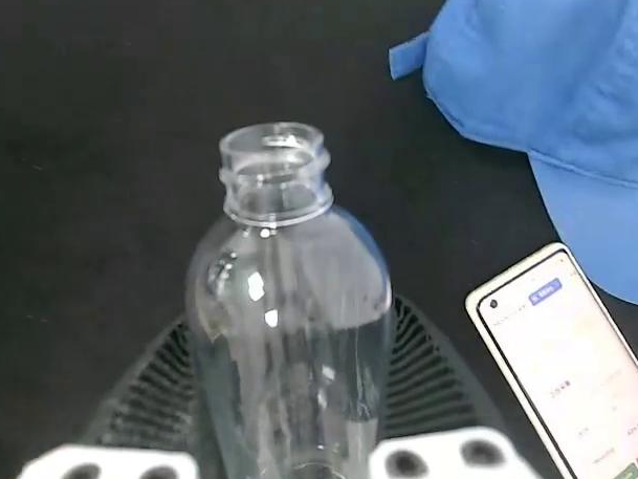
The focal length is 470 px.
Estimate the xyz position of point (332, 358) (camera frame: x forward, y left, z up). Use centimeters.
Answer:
(11.1, -0.3, -2.8)

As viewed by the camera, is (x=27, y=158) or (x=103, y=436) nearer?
(x=103, y=436)

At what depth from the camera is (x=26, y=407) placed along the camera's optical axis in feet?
0.686

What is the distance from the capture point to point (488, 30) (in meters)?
0.240

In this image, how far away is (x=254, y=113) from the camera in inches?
10.21

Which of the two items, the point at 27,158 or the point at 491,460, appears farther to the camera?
the point at 27,158

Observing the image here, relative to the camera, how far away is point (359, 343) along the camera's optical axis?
112 mm

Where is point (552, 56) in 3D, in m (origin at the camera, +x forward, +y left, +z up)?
(0.235, -0.115, 0.091)

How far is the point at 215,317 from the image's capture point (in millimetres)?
110

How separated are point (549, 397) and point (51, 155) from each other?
0.932 feet

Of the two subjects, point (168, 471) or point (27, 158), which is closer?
point (168, 471)

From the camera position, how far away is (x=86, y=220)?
232 millimetres

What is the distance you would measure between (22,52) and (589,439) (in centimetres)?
35.9

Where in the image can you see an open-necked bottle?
(273,177)

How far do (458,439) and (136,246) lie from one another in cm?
19.2

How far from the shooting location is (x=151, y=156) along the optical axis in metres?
0.245

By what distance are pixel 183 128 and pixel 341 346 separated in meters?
0.180

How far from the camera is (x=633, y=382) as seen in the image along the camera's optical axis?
0.265 metres
